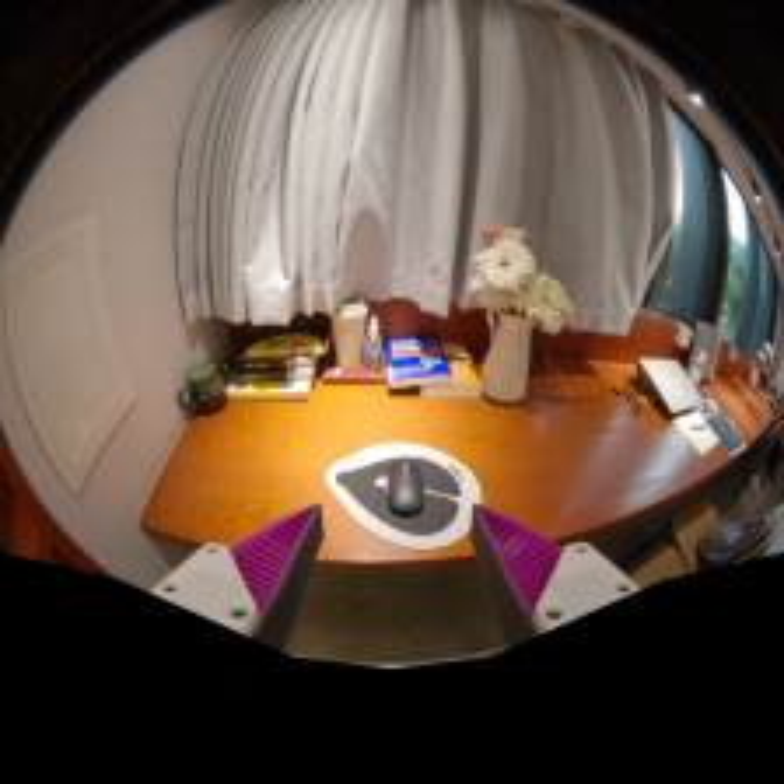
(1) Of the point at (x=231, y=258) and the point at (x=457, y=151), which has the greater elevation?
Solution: The point at (x=457, y=151) is higher.
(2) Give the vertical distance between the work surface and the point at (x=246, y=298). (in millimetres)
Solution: Its height is 249 mm.
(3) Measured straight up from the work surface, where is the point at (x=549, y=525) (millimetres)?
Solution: Its height is 0 mm.
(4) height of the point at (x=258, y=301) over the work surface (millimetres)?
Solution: It's 243 mm up.
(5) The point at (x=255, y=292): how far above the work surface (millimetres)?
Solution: Its height is 261 mm.
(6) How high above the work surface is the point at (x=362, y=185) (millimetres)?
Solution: Its height is 462 mm.
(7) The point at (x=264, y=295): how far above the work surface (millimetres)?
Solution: Its height is 254 mm.
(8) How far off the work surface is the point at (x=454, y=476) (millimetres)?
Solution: Its height is 0 mm.
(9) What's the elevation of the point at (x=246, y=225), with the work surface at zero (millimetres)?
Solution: It's 400 mm up.
